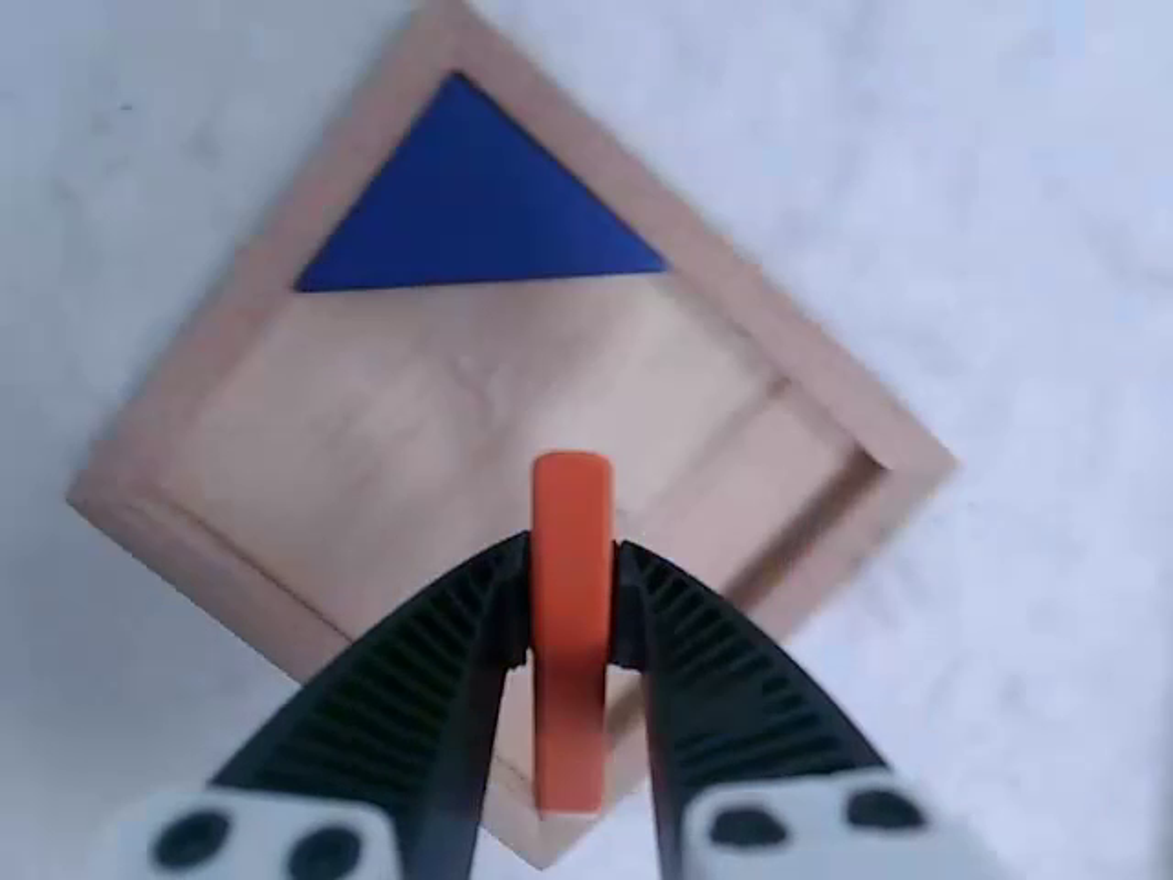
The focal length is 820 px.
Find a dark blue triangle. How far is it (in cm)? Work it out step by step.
Position in the image: (479, 197)
Edge pixels: (469, 82), (480, 281)
Span in pixels = √((480 - 469)² + (281 - 82)²) = 199 px
True span ≈ 3.4 cm
Depth = focal length · true span / span in pixels = 820 · 3.4 / 199 = 14.0 cm
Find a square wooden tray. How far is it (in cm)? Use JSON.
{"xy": [219, 349], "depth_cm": 15.5}
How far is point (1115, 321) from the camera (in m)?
0.158
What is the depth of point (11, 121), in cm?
14.6
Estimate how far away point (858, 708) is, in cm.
17.5
